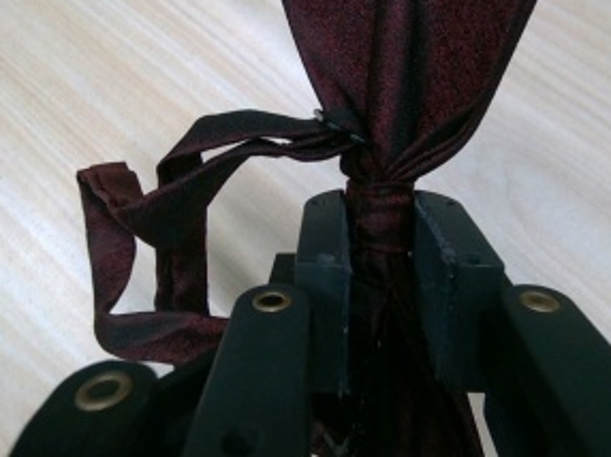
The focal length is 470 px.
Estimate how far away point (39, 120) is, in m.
0.206
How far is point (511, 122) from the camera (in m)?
0.200
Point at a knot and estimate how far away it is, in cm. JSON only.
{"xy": [379, 201], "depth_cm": 9.6}
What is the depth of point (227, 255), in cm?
18.8
